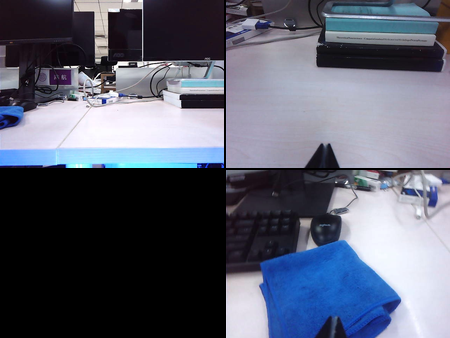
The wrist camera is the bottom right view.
From the fingertips, how far forward (along the gripper axis) is the black mouse @ x=325, y=228? -> 9.1 inches.
Given the gripper's current pointing direction, how far ahead of the fingertips is the dark keyboard @ x=260, y=238? -> 8.0 inches.
sideways offset the black mouse @ x=325, y=228 vs gripper -> Left: 1.6 inches.
need to line the fingers up with the dark keyboard @ x=260, y=238, which way, left or right? -> Left.
